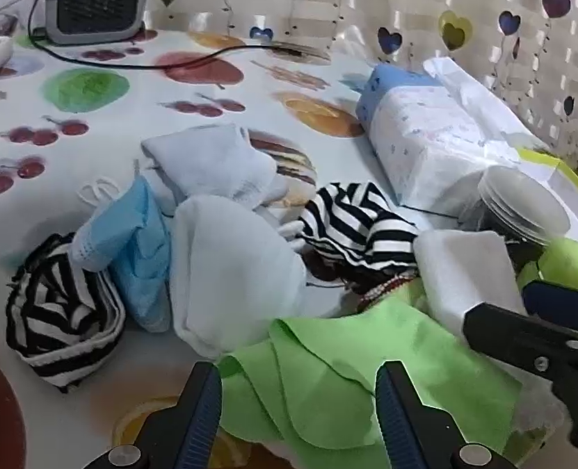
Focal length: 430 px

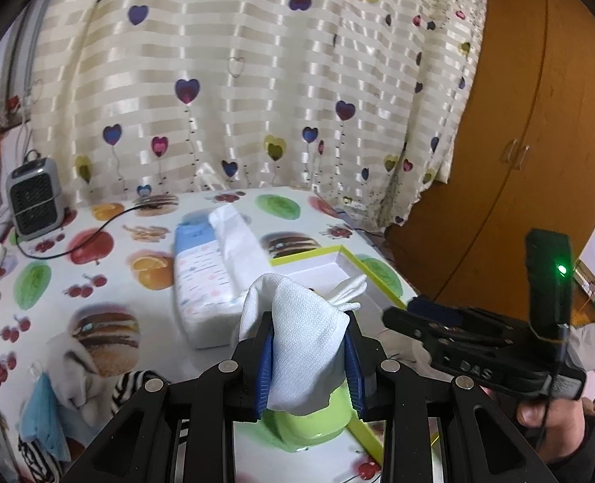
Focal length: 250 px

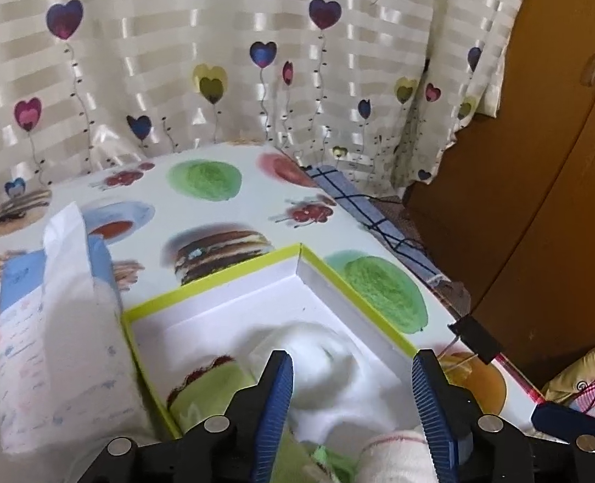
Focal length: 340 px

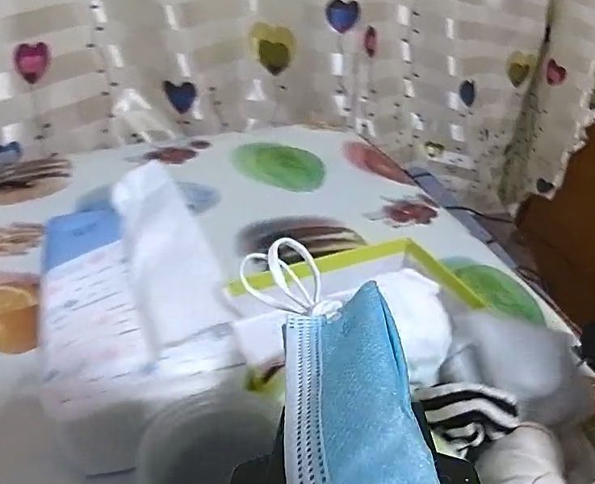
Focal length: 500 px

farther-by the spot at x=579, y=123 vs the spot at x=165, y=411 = 63.4 centimeters.
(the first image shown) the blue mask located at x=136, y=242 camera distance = 15.8 centimeters.
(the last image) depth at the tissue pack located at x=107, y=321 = 20.1 centimeters.
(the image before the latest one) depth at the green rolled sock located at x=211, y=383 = 16.6 centimeters.
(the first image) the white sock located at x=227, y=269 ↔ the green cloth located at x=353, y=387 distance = 6.7 centimeters.
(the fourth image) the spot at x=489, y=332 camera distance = 23.8 centimeters.
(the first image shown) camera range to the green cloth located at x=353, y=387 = 13.2 centimeters.
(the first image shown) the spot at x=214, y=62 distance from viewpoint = 44.1 centimeters.
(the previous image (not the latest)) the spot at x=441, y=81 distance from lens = 71.8 centimeters.
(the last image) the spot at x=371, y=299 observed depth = 13.0 centimeters.
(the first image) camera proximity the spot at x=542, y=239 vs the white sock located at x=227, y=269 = The white sock located at x=227, y=269.
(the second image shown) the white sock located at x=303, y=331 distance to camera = 9.5 centimeters.
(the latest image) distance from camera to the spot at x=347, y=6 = 58.4 centimeters.
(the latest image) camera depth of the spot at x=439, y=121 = 82.6 centimeters.
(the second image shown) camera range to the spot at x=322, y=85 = 55.9 centimeters.
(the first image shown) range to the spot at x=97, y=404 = 15.4 centimeters.
